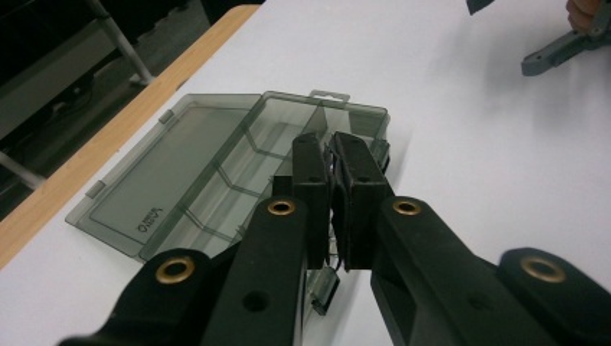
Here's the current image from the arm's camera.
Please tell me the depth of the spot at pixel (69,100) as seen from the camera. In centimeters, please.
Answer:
about 188.0 cm
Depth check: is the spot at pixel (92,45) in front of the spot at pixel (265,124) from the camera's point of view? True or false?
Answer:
false
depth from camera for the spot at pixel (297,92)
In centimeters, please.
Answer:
about 38.1 cm
